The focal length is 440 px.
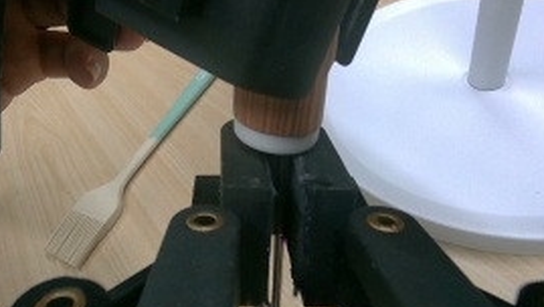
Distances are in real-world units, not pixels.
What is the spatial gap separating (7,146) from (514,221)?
0.349 metres

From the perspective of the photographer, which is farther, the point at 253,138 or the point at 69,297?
the point at 253,138

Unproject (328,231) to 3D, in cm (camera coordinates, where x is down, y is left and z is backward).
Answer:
(1.4, -1.0, -8.0)

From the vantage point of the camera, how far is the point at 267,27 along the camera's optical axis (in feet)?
0.194

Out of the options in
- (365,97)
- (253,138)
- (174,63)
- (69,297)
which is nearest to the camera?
(69,297)

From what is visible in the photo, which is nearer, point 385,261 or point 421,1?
point 385,261

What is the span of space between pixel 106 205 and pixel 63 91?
0.163 m

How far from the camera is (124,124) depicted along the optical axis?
0.325m

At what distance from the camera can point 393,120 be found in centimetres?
25.7

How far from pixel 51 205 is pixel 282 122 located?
0.252 metres

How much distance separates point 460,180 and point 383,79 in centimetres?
8.6

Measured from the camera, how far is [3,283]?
0.249 m

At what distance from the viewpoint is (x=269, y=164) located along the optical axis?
3.52 inches

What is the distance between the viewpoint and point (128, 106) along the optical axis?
339 millimetres

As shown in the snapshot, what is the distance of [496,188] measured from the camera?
216mm

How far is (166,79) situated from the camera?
0.352 m

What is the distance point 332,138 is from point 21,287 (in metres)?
0.199

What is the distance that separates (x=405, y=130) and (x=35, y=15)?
0.192m

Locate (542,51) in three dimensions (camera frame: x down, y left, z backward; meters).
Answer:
(-0.060, -0.157, -0.268)

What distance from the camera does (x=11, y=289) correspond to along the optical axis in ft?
0.802

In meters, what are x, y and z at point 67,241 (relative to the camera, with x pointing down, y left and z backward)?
(0.052, 0.122, -0.254)

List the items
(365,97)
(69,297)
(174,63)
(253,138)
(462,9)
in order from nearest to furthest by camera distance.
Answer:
(69,297) → (253,138) → (365,97) → (462,9) → (174,63)

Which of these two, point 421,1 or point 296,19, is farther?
point 421,1
